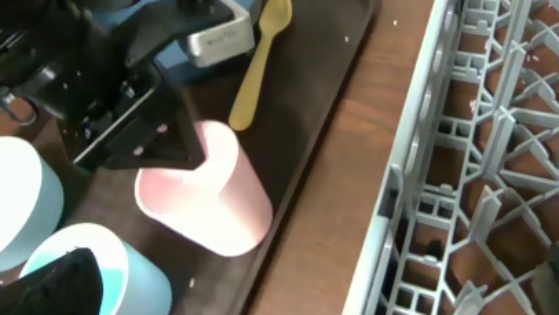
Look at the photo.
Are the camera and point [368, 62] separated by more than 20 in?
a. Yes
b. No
b
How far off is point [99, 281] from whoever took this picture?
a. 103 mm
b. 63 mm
a
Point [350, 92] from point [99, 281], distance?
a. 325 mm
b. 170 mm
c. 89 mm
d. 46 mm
a
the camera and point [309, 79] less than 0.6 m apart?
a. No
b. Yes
b
